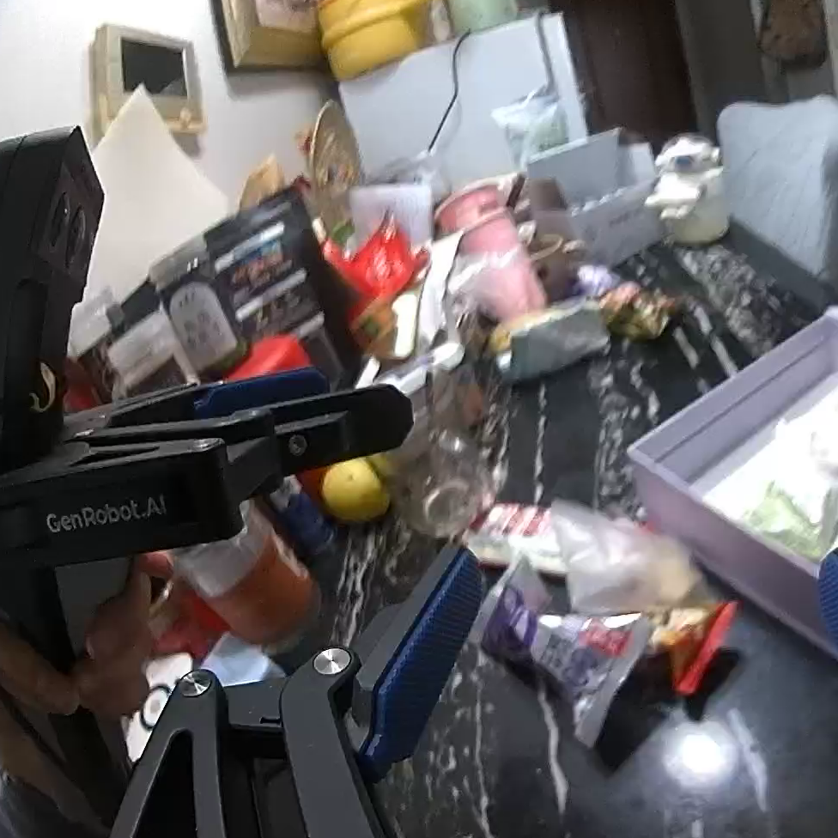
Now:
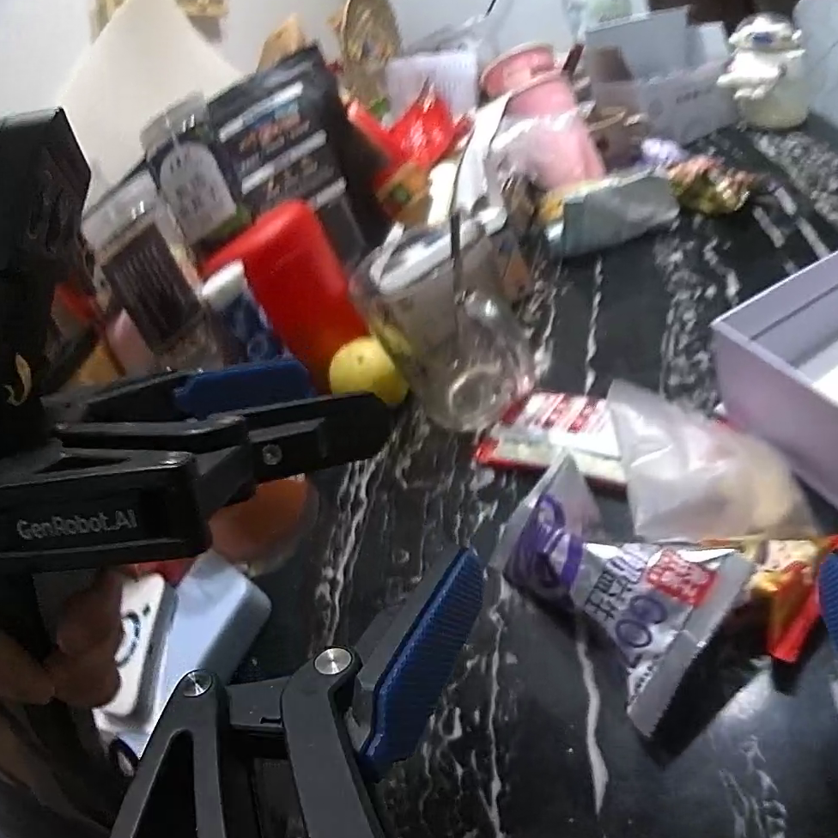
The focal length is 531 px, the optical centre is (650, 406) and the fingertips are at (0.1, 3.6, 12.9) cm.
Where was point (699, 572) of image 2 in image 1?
[617, 632]
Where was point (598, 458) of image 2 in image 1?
[546, 556]
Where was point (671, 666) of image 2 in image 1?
[602, 699]
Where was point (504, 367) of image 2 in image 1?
[470, 486]
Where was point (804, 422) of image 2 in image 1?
[700, 523]
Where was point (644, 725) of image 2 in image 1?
[587, 743]
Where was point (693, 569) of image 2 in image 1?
[613, 630]
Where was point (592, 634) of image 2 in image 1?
[549, 686]
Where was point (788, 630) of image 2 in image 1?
[687, 672]
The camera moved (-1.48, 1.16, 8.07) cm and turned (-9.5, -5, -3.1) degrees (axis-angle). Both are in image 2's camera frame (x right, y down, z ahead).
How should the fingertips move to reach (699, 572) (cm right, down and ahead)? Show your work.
Same point in image 1: (617, 632)
Lens distortion: too large to triangulate
Depth by eye ≈ 16.5 cm
Right of the camera ≈ 1.6 cm
Down from the camera ≈ 5.3 cm
Offset = (right, down, depth) - fingertips = (1.6, 5.3, 16.5) - (0.1, 3.6, 12.9) = (1.5, 1.7, 3.6) cm
Between the fingers? no
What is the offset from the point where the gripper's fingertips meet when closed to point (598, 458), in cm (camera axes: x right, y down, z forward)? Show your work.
Same point in image 1: (546, 556)
Lens distortion: small
Corrected for the turn = (546, 556) rotated by (9.5, 5, 3.1) degrees = (591, 459)
Shift in x = 591 - 598 = -7 px, too small to triangulate
Depth by eye ≈ 26.7 cm
Right of the camera = (x - centre x) × depth / focal length = (598 - 650) × 26.7 / 531 = -2.6 cm
Down from the camera = (y - centre y) × depth / focal length = (458 - 406) × 26.7 / 531 = 2.6 cm
Offset = (right, down, depth) - fingertips = (-2.6, 2.6, 26.7) - (0.1, 3.6, 12.9) = (-2.7, -1.0, 13.8) cm
Between the fingers? no
